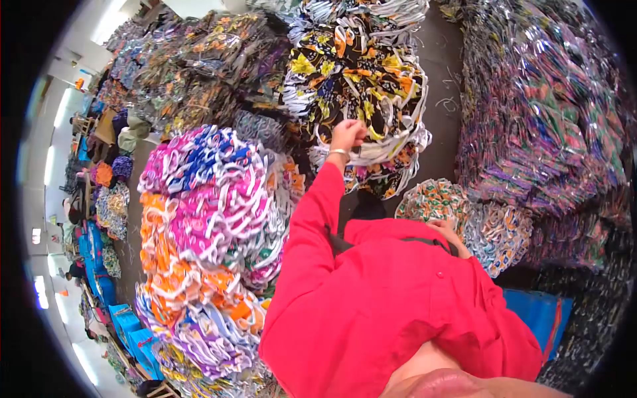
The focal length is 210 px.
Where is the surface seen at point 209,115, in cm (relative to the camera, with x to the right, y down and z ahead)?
(-56.3, -34.4, 73.4)

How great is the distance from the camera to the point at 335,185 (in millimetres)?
418

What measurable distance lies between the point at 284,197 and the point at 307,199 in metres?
0.401

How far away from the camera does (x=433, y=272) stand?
23.5 centimetres

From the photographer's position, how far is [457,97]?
117.9cm

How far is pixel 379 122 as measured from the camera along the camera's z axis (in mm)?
605

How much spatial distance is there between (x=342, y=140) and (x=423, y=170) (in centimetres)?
95.1

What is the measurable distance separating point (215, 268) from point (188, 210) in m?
0.179

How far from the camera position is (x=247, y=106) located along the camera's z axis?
35.37 inches

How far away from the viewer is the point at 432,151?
1.222 m

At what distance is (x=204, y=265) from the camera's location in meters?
0.451

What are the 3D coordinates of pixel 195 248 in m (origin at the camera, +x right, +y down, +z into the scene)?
(-0.363, 0.144, 0.425)

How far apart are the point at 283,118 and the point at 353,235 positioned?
726 millimetres

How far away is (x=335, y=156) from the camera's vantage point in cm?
43.4

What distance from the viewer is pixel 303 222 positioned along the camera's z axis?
0.363m

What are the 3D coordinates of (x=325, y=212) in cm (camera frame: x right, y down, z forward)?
(-1.8, 3.6, 38.3)

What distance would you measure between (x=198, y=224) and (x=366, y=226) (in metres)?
0.426
